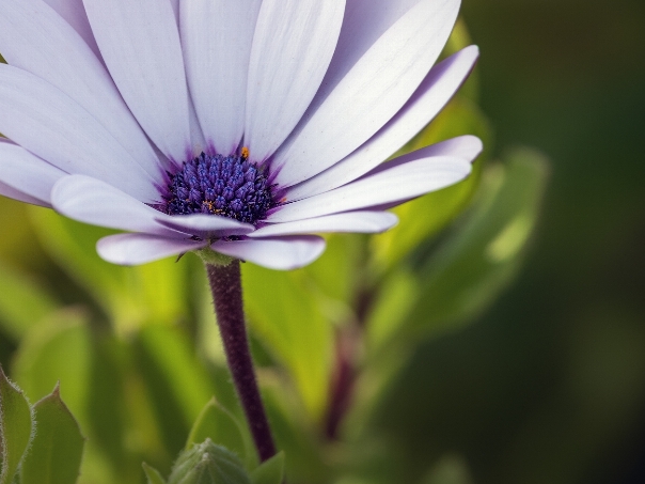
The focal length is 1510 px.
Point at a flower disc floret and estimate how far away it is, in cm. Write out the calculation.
Position in the image: (220, 188)
Opposite edges: (168, 187), (271, 188)
Size in the image = √((271 - 168)² + (188 - 187)²) = 103 px
Real size ≈ 1.2 cm
Depth = focal length · real size / size in the image = 1510 · 1.2 / 103 = 17.6 cm
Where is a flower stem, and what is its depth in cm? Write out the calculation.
Position in the image: (239, 349)
Opposite edges: (218, 264), (265, 461)
Size in the image = √((265 - 218)² + (461 - 264)²) = 203 px
Real size ≈ 2.1 cm
Depth = focal length · real size / size in the image = 1510 · 2.1 / 203 = 15.6 cm
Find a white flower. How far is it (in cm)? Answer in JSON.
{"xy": [210, 78], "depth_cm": 17.1}
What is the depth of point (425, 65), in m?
0.145
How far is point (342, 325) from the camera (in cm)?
20.0
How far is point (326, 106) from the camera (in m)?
0.160
